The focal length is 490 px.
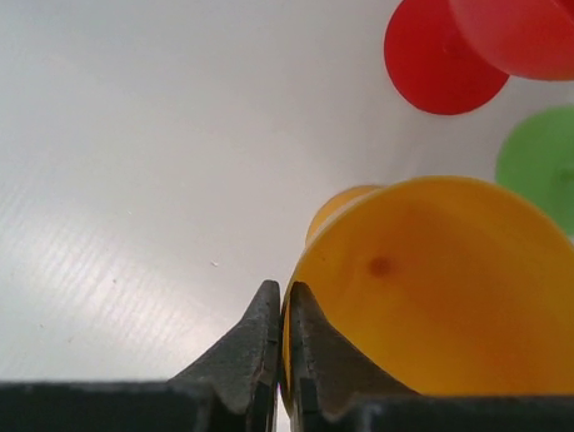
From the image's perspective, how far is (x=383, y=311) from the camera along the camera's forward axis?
0.600 feet

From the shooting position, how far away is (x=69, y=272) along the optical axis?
295 mm

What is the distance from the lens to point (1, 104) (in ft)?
0.944

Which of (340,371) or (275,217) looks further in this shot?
(275,217)

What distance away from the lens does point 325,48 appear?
0.922 ft

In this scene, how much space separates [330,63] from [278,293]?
0.187m

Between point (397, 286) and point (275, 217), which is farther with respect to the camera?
point (275, 217)

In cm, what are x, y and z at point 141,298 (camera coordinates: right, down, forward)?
(-8.8, 5.0, 29.5)

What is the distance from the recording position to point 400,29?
278 millimetres

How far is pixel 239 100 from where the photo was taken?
285 mm

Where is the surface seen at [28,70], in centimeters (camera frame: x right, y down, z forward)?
(-15.0, -8.4, 28.6)

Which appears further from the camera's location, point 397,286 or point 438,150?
point 438,150

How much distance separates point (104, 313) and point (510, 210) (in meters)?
0.241

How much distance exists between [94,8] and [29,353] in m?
0.211

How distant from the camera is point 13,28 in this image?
0.284 metres

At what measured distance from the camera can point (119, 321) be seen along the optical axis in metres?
0.297

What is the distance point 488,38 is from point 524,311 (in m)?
0.088
